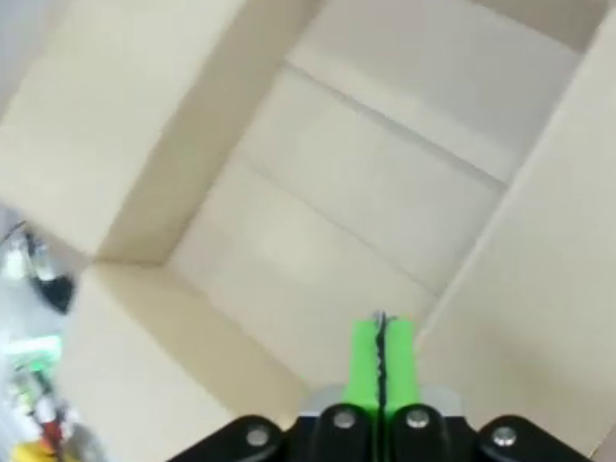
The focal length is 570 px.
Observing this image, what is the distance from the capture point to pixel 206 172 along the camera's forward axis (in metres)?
0.498

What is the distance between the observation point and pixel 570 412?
0.769 ft

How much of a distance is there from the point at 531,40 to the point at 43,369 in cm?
74.6

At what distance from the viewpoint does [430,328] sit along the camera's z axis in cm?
31.9

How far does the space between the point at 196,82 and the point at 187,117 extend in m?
0.030

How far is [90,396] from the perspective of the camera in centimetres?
42.9

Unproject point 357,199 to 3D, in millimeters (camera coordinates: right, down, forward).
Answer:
(40, -25, 454)

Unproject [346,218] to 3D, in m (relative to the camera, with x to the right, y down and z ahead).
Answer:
(0.031, -0.010, 0.455)

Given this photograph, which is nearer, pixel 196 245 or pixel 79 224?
pixel 79 224

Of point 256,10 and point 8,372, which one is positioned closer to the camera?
point 256,10

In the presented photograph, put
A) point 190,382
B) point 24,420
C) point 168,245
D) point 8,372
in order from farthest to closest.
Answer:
point 24,420 → point 8,372 → point 168,245 → point 190,382

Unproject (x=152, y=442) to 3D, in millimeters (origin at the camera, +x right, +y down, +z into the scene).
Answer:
(-118, 159, 393)

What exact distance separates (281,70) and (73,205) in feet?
0.724

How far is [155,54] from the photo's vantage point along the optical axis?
1.374ft

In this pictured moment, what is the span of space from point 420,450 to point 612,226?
0.214 m

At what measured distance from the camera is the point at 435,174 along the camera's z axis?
0.429 meters

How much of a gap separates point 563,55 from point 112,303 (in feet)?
1.310

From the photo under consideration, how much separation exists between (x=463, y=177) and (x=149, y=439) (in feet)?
1.025

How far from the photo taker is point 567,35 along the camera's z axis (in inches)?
14.70

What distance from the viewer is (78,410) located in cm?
43.9

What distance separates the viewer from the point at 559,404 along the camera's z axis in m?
0.242

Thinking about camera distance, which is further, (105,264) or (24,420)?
(24,420)

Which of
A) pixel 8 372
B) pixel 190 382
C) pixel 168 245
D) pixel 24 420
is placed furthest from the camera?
pixel 24 420
